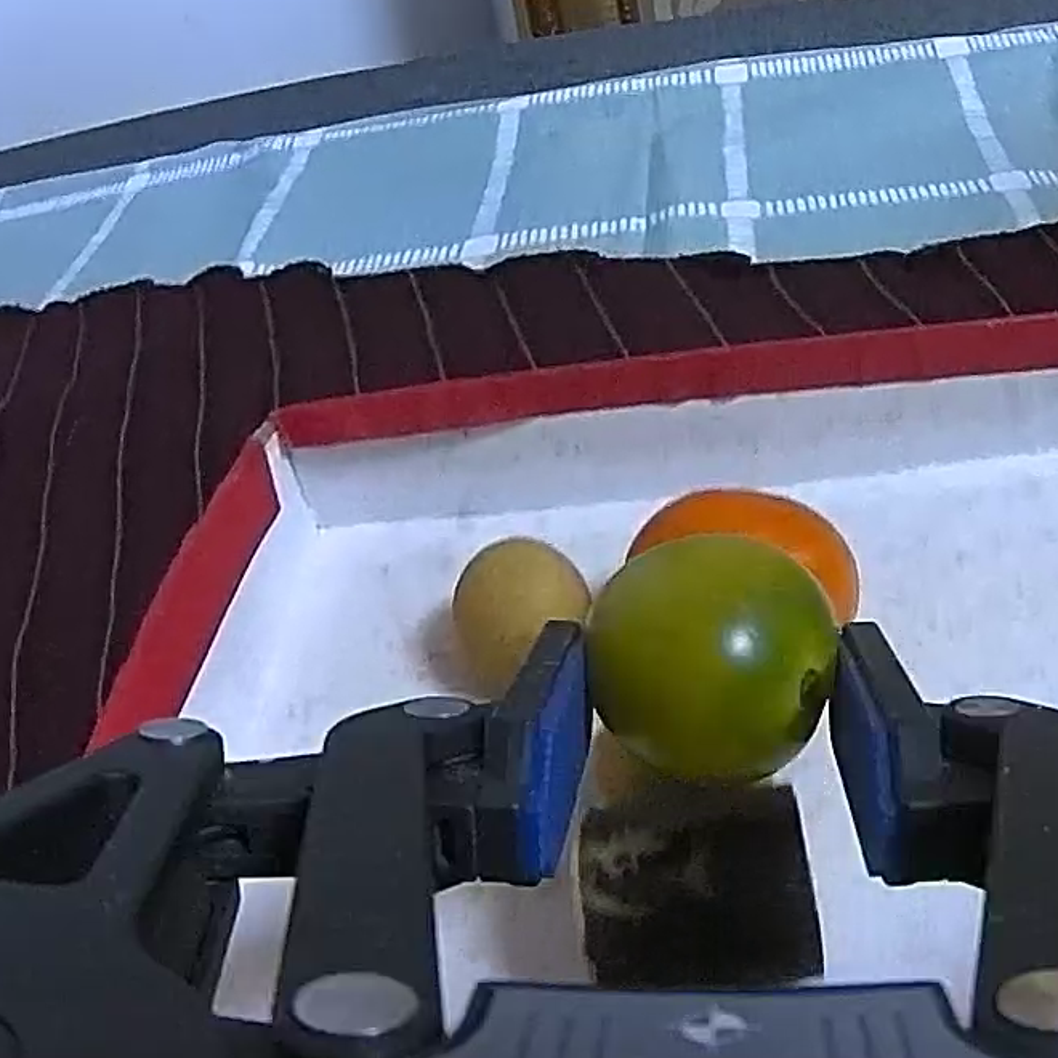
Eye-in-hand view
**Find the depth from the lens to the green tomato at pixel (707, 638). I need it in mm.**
138 mm.

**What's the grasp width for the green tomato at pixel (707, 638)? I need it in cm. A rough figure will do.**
3 cm.

